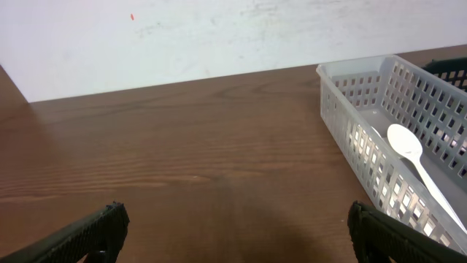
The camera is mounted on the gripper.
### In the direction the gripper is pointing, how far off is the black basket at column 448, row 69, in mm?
~276 mm

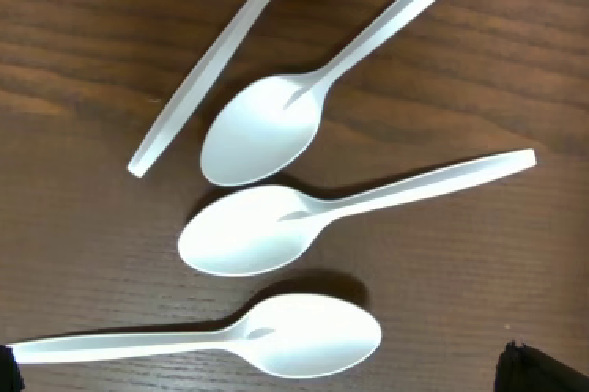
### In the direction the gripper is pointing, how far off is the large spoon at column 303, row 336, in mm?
~103 mm

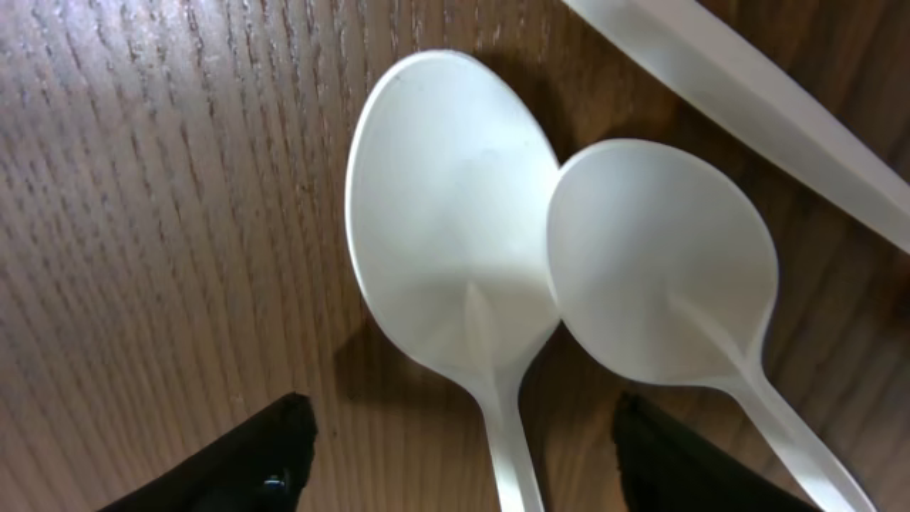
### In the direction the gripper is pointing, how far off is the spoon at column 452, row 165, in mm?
~8 mm

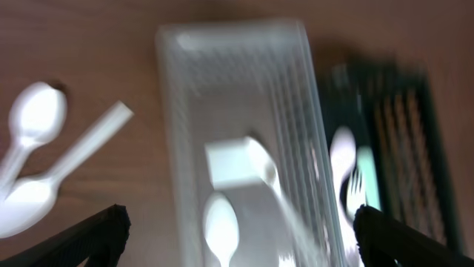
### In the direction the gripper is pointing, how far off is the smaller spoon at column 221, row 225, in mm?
~123 mm

